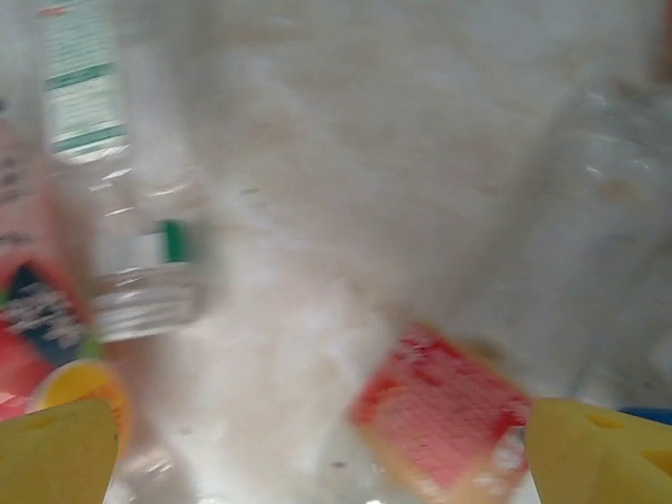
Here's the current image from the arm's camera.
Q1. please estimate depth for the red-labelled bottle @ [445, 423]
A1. 14.7 cm or so.

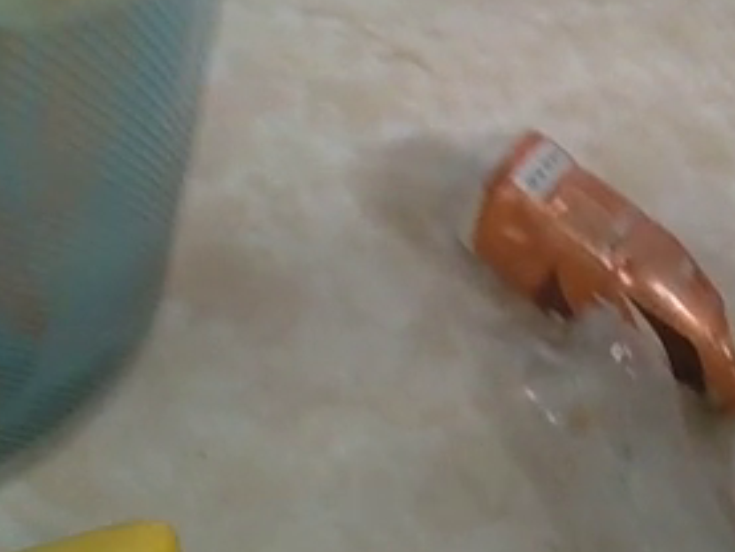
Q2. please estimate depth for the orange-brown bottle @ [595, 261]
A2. 39.5 cm or so.

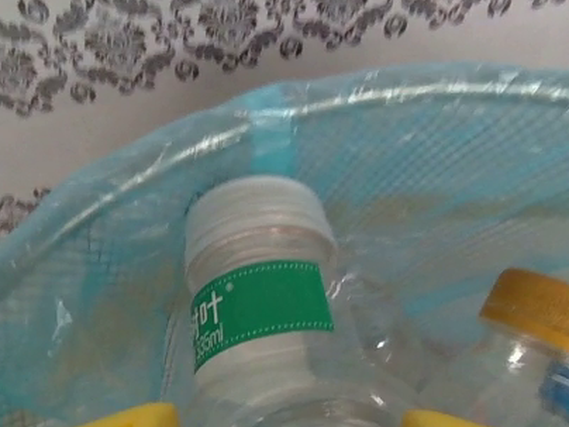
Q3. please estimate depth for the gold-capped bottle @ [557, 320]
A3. 14.0 cm or so.

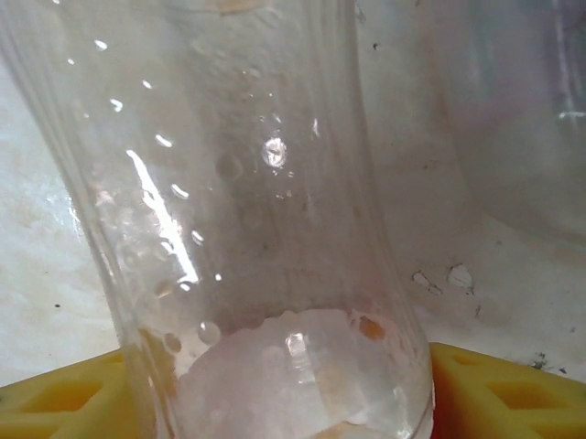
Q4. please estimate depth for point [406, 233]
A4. 10.2 cm or so.

